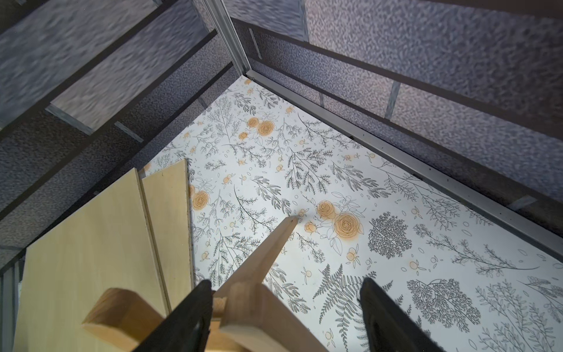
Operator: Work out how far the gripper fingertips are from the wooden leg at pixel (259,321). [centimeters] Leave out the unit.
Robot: 2.4
